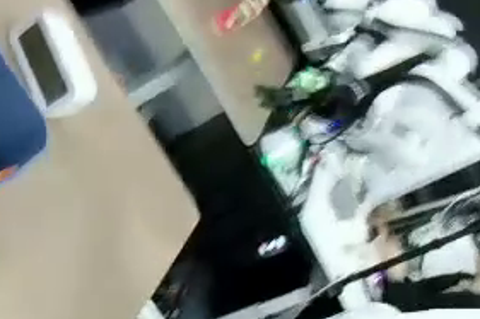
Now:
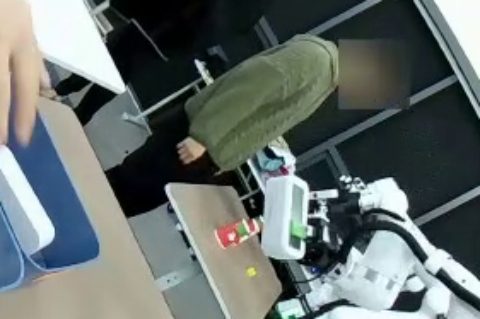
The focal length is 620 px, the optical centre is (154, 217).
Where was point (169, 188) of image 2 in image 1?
out of view
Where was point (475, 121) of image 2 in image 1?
out of view
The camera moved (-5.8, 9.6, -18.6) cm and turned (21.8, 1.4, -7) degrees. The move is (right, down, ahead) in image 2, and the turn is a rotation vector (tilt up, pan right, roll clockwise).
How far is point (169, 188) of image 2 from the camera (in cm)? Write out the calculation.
Same point in image 1: out of view, so can't triangulate
Depth by eye ≈ 211.6 cm
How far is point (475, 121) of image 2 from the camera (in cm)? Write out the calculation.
Same point in image 1: out of view, so can't triangulate
Depth by eye ≈ 394.1 cm
